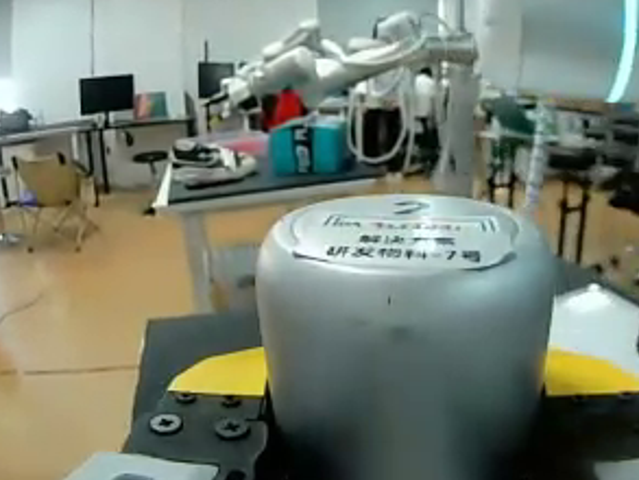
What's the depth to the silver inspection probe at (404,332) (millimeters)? Approximately 71 mm.
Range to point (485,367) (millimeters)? Roughly 73 mm.
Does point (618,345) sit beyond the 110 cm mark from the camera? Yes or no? no
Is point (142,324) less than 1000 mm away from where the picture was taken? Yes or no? no
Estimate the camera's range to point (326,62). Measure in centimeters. Close to 152.9 cm.
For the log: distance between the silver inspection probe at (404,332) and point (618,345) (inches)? Approximately 21.2 in.
